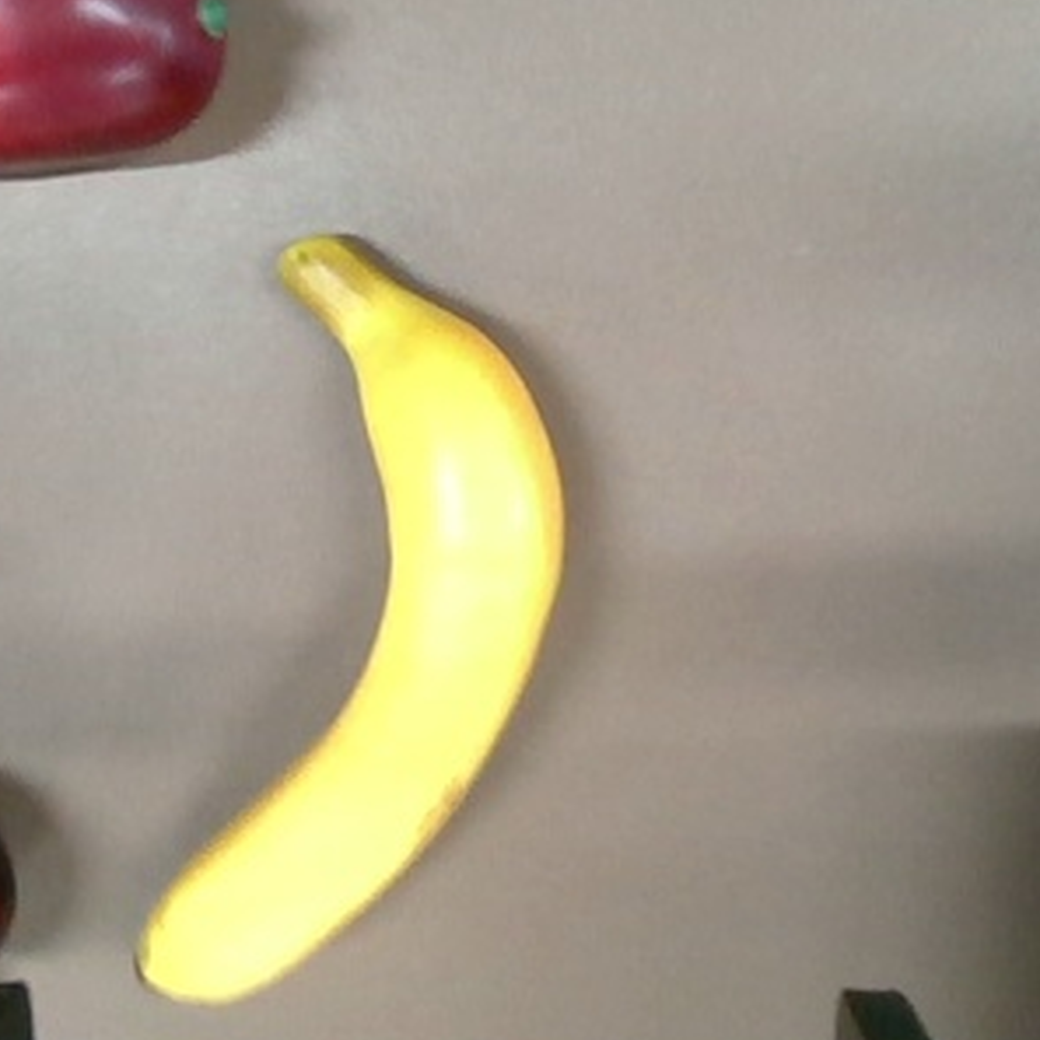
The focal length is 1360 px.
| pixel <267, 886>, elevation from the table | 3.5 centimetres. |
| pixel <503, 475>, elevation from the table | 3.4 centimetres. |
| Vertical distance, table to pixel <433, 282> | 0.0 centimetres. |
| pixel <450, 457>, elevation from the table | 3.5 centimetres. |
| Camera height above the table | 31.7 centimetres. |
